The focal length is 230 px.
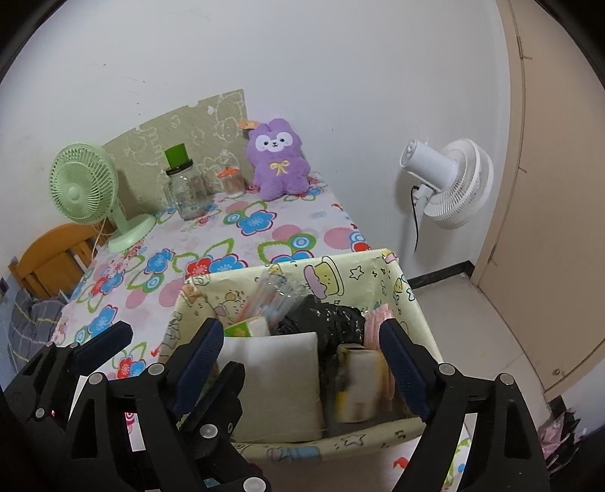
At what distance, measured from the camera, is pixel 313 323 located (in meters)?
0.179

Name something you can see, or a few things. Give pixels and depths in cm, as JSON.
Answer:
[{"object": "purple plush toy", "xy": [278, 164], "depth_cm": 49.6}, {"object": "black bag", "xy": [321, 318], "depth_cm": 18.5}, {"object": "white pillow", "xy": [280, 382], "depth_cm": 13.7}, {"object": "yellow cartoon packet", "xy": [359, 382], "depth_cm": 12.6}]

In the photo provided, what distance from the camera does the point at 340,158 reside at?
2.098 ft

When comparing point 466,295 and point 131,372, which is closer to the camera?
point 131,372

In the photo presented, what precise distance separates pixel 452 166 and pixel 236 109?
1.970 ft

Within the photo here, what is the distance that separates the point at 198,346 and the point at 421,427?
0.118 meters

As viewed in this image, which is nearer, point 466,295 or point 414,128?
point 414,128

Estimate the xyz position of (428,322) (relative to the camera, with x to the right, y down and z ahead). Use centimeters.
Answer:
(62.7, 30.6, 98.7)

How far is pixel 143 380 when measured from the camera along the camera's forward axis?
61 millimetres

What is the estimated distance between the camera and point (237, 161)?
0.594 meters

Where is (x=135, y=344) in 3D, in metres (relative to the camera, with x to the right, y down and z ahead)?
(-0.242, 0.124, 0.261)

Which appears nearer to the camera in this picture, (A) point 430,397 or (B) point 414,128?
(A) point 430,397

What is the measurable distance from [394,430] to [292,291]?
0.434 ft

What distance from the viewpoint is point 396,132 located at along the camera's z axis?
0.604 m

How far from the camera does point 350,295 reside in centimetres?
21.9

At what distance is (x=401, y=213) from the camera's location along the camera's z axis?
79.8 centimetres

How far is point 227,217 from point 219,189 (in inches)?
7.37

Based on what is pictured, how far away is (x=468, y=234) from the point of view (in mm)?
952
